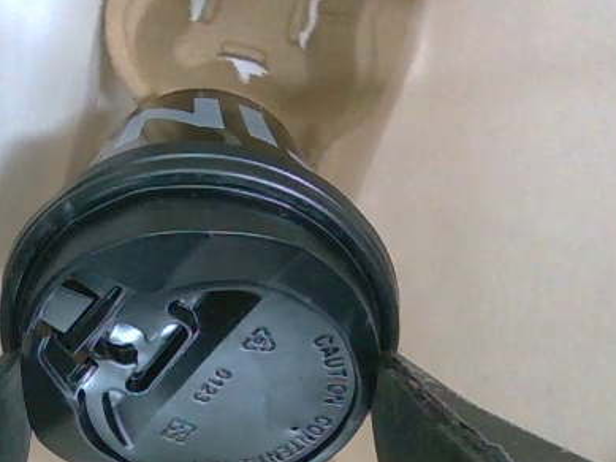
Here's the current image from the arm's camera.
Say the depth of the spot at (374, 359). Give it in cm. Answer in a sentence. The depth is 14.0 cm.
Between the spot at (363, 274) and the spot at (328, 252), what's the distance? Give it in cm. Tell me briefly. Looks like 1.2 cm.
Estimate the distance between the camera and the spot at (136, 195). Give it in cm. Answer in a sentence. It's 12.8 cm away.
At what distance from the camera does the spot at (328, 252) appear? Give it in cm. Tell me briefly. 13.2 cm.
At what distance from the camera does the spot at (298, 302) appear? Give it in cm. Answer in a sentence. The spot at (298, 302) sits about 13.2 cm away.
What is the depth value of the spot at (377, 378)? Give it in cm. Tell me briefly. Somewhere near 14.5 cm.
